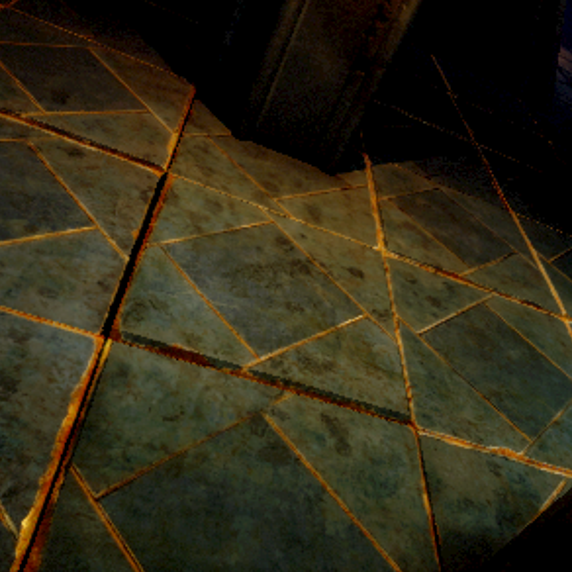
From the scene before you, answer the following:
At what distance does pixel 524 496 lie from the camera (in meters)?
2.18

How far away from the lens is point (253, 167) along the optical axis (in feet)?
10.6

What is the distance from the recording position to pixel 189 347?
206 centimetres

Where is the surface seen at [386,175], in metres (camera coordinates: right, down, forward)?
(0.62, -0.67, 3.79)

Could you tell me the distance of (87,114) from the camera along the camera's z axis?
2933 millimetres

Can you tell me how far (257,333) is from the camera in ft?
7.34

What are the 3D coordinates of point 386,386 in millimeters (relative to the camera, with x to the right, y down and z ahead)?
(375, 372, 2294)

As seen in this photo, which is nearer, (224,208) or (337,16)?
(224,208)

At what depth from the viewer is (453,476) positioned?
2116 mm

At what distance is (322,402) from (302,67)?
6.05 ft

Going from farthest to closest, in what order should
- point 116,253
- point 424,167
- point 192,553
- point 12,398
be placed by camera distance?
1. point 424,167
2. point 116,253
3. point 12,398
4. point 192,553

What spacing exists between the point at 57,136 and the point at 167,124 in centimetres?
60

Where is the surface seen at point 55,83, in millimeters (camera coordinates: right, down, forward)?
(-1093, -967, 3040)

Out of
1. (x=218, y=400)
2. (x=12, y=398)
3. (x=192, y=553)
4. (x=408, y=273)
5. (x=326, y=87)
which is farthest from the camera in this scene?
(x=326, y=87)

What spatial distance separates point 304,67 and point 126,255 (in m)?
1.48

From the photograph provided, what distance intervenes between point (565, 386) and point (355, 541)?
1.53 metres

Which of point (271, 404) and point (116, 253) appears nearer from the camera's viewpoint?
point (271, 404)

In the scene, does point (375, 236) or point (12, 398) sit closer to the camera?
point (12, 398)

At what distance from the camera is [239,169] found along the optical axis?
3144mm

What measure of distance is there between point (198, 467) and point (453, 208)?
2.62m

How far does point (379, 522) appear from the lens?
1.83m

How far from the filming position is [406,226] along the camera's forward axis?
11.0 ft

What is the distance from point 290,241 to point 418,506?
1.29 meters
